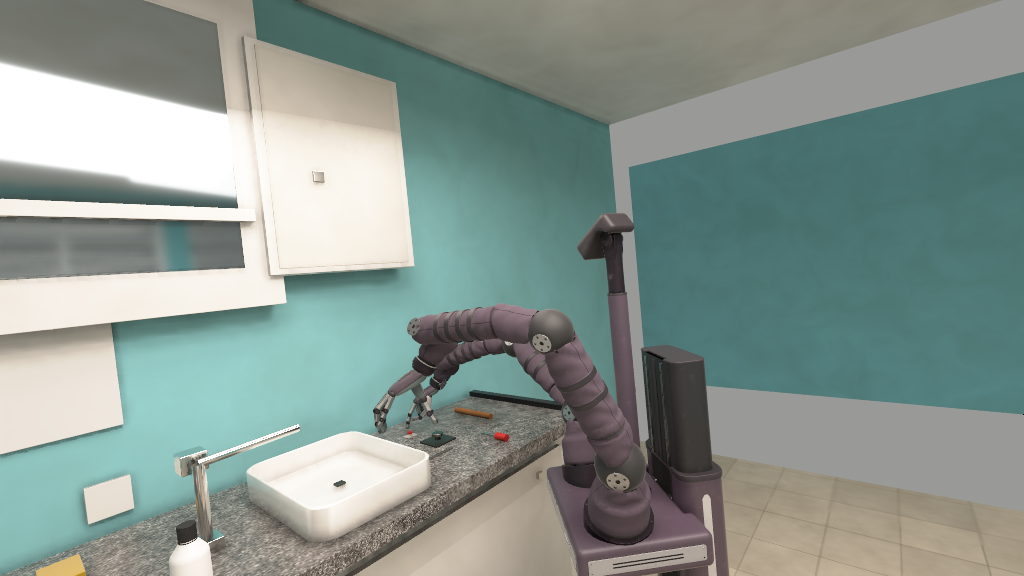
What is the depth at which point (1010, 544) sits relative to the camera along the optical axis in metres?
2.15

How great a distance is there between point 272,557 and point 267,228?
0.99 meters

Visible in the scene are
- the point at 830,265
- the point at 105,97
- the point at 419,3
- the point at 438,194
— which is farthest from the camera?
the point at 830,265

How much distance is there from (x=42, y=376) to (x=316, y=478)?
2.522 feet

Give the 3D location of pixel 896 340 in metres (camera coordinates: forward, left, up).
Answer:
(4.062, -3.507, -0.479)

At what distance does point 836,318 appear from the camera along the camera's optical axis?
14.223 ft

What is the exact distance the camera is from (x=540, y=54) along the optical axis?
238.7 centimetres

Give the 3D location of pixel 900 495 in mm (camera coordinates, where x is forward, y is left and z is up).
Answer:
(2639, -2303, -1230)

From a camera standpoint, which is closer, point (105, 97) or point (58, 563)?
point (58, 563)

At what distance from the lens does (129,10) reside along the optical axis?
126.5 cm

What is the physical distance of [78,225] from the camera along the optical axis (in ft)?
3.82

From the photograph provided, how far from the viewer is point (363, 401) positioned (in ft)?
6.22

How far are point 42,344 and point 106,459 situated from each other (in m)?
0.36

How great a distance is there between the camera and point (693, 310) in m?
5.21

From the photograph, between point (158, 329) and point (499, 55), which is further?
point (499, 55)

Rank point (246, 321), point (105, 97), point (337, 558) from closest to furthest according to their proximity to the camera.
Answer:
point (337, 558) < point (105, 97) < point (246, 321)

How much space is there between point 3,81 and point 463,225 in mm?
1641

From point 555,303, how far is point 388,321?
131.3 centimetres

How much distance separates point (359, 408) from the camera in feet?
6.17

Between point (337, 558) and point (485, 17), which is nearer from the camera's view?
point (337, 558)

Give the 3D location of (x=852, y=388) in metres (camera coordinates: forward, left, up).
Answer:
(4.303, -3.290, -0.971)

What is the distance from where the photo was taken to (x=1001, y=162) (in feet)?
11.65

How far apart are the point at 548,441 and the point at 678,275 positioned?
4085 millimetres
